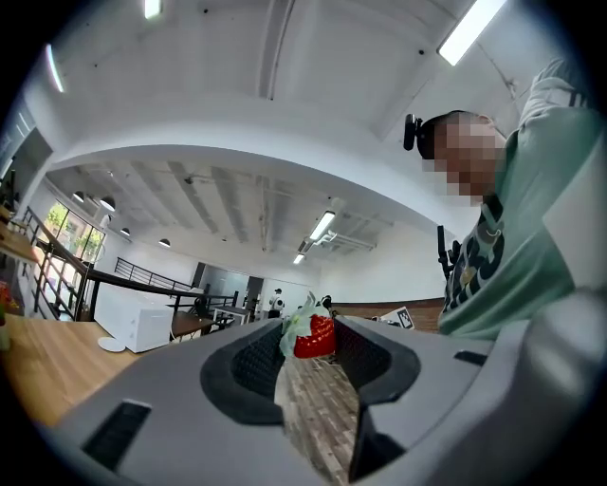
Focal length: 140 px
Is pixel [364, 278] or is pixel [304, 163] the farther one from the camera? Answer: Pixel [364, 278].
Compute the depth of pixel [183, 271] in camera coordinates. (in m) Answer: 5.23 metres.
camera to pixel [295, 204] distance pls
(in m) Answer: 3.41 metres.
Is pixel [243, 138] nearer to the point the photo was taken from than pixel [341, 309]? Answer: Yes.
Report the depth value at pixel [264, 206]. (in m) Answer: 3.39 metres.
